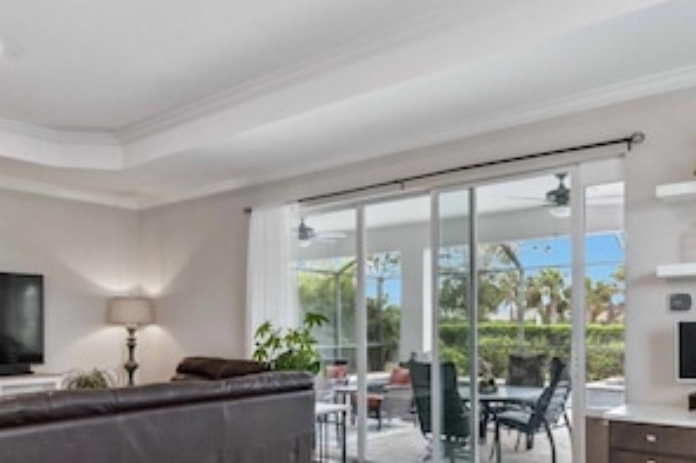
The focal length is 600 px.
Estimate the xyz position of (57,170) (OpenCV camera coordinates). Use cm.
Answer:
(-261, -49, 601)

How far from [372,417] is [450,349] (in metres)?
1.58

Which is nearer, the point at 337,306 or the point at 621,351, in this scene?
the point at 621,351

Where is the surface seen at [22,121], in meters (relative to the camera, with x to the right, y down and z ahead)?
(-2.69, -0.86, 5.63)

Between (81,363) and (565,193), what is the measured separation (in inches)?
215

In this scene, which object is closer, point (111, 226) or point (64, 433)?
point (64, 433)

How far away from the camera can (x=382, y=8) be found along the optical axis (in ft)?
11.6

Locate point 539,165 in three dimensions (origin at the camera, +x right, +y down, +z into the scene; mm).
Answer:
(1348, -430, 4179)

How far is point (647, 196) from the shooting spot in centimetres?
363

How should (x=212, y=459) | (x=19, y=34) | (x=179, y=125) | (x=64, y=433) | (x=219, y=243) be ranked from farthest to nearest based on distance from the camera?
(x=219, y=243) > (x=179, y=125) > (x=19, y=34) > (x=212, y=459) > (x=64, y=433)

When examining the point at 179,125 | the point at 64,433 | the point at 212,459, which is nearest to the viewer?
the point at 64,433

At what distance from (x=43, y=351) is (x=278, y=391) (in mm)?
3906

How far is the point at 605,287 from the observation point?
4.00 meters

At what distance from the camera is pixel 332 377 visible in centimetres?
624

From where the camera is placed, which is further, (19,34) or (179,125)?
(179,125)

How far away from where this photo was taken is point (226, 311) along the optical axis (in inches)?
252

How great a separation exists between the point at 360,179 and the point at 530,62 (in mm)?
2202

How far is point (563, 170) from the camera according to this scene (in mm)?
4121

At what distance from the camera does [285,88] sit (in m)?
4.46

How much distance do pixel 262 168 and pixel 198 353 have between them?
223 centimetres

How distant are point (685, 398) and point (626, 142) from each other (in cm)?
163

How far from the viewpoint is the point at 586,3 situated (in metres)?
3.01

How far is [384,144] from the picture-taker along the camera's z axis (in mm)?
5068
